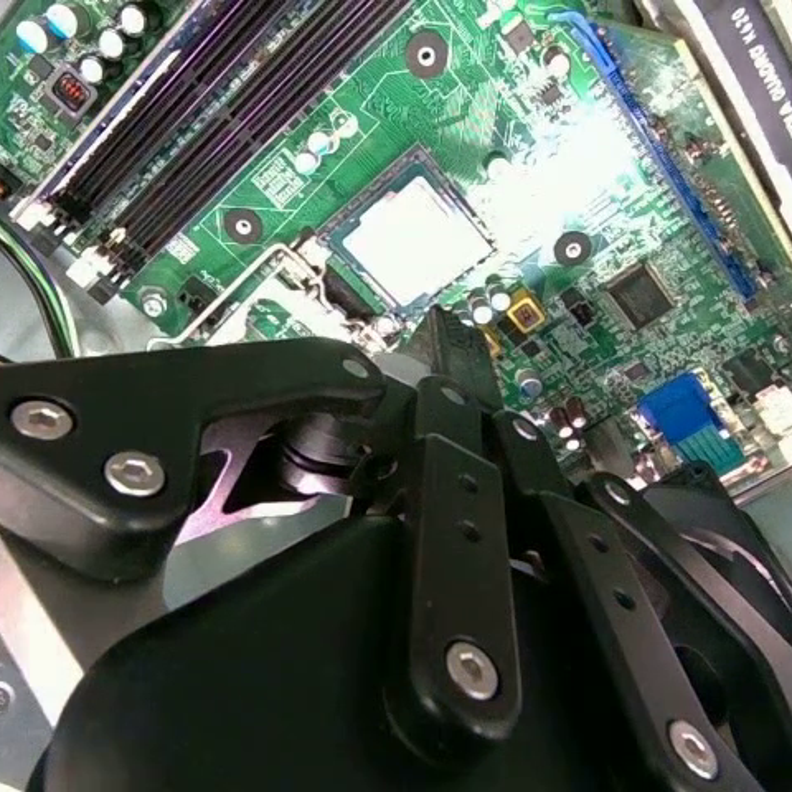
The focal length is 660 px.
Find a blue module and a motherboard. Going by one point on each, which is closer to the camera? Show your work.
Blue module: at (675, 408), depth ≈ 23.4 cm
Motherboard: at (269, 169), depth ≈ 19.9 cm
Compare the depths: 19.9 < 23.4
Closer: motherboard
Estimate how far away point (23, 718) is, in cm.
13.3
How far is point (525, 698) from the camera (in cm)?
7.1
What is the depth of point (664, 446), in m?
0.23
